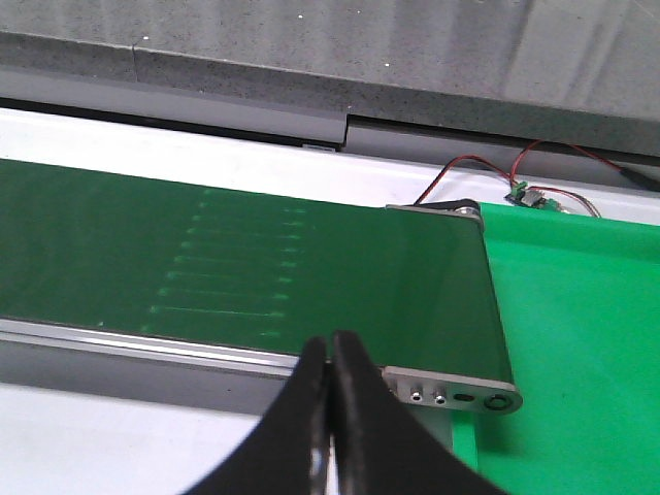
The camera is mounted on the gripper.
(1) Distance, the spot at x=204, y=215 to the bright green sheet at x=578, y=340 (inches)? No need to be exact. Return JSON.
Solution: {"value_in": 12}
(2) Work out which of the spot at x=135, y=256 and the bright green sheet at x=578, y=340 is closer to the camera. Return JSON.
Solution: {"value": "spot at x=135, y=256"}
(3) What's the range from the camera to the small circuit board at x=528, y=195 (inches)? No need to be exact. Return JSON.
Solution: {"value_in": 21}
